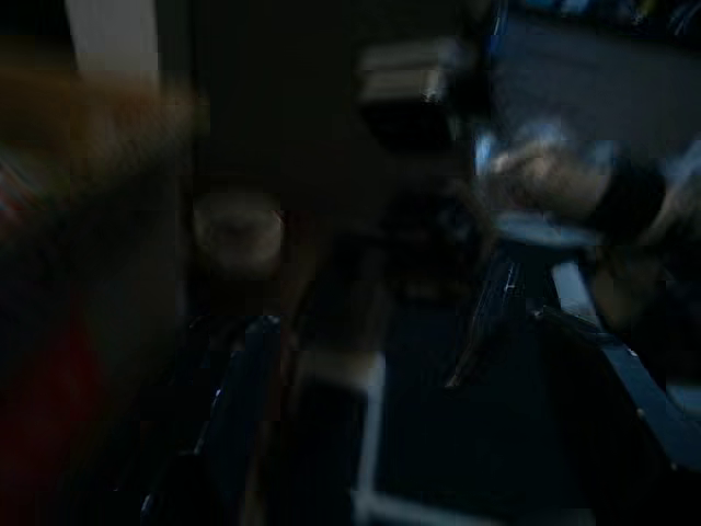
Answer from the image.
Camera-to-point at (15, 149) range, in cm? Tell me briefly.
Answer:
Somewhere near 28.6 centimetres.
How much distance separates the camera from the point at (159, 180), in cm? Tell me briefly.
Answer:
The depth is 23.6 centimetres.
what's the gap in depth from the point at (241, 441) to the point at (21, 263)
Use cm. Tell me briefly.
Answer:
The point at (21, 263) is farther by 8.2 centimetres.
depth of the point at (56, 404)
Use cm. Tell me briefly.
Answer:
20.6 centimetres from the camera.
